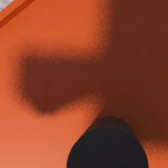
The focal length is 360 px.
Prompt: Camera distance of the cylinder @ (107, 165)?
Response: The depth is 9.6 cm.

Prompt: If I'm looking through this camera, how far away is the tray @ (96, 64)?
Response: Roughly 16.0 cm from the viewpoint.

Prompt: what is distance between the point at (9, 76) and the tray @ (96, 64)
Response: Estimated: 3.9 cm.

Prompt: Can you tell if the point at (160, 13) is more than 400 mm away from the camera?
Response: no

